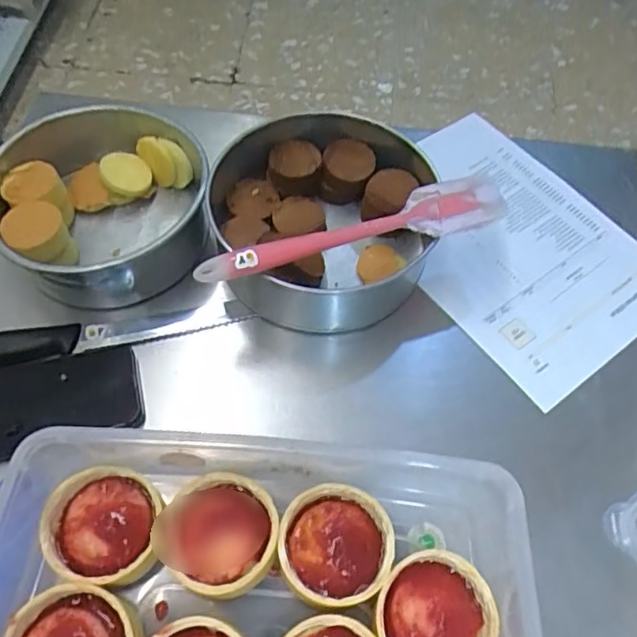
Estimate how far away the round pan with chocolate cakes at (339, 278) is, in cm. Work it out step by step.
Opposite edges: (209, 181), (436, 181)
Physical size ≈ 20.8 cm
Size in pixels = 436 - 209 = 227 px
Focal length ≈ 580 px
Distance from the camera = focal length * physical size / size in pixels = 580 * 20.8 / 227 = 53.1 cm
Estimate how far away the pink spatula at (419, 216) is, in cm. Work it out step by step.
Opposite edges: (194, 272), (501, 194)
Physical size ≈ 26.0 cm
Size in pixels = sqrt((501 - 194)^2 + (272 - 194)^2) = 317 px
Distance from the camera = focal length * physical size / size in pixels = 580 * 26.0 / 317 = 47.6 cm
